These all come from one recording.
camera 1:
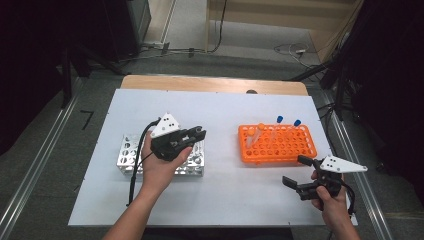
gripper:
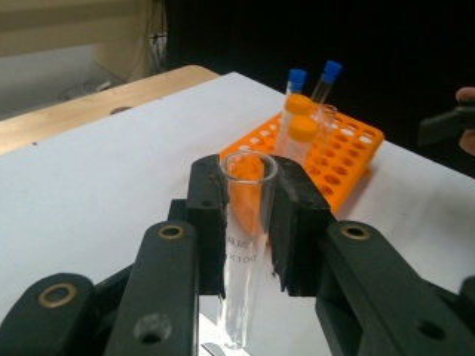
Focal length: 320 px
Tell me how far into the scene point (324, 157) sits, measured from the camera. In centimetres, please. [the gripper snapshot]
approximately 36.0 centimeters
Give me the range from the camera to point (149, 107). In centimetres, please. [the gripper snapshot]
approximately 46.9 centimeters
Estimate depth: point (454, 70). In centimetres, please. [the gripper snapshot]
approximately 91.1 centimeters
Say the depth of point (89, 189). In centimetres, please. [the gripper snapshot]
approximately 32.3 centimeters
